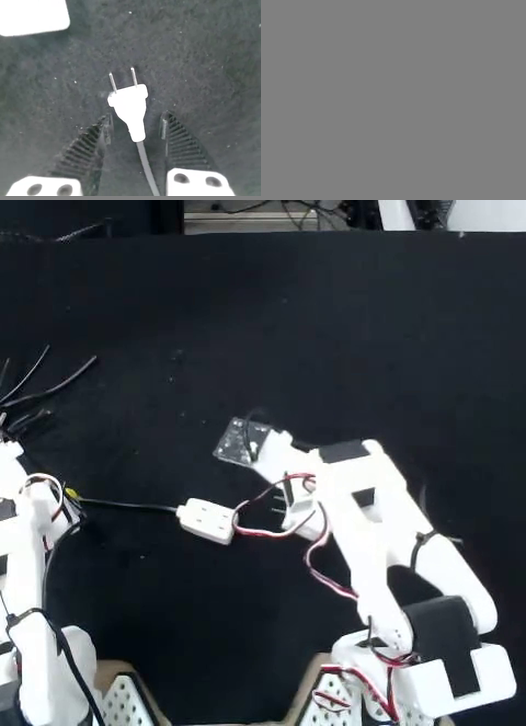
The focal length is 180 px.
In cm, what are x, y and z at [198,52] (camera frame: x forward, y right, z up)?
(11.1, 4.2, 2.6)

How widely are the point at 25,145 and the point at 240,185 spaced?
0.578 ft

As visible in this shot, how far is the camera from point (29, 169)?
139mm

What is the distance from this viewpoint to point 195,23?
0.343ft

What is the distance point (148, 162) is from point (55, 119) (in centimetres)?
7.6

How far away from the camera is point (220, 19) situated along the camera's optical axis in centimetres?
10.5

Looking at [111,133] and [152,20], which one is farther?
[111,133]

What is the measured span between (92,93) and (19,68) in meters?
0.044

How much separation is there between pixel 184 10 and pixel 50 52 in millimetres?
79

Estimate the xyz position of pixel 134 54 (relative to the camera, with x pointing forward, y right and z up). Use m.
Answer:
(0.110, 0.004, 0.024)

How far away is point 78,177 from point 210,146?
0.102 metres

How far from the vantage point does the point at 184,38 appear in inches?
4.23

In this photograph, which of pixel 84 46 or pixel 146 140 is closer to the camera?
pixel 84 46

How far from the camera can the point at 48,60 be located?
0.356ft

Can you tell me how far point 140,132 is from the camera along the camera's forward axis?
122 millimetres

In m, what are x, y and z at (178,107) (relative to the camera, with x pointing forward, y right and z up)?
(0.125, 0.034, -0.008)

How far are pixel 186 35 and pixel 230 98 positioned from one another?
0.176 ft

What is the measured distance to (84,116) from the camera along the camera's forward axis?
12.4 centimetres

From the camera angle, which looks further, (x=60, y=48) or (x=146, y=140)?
(x=146, y=140)

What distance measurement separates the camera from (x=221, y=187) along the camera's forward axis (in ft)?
0.232

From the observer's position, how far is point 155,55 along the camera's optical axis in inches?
4.34
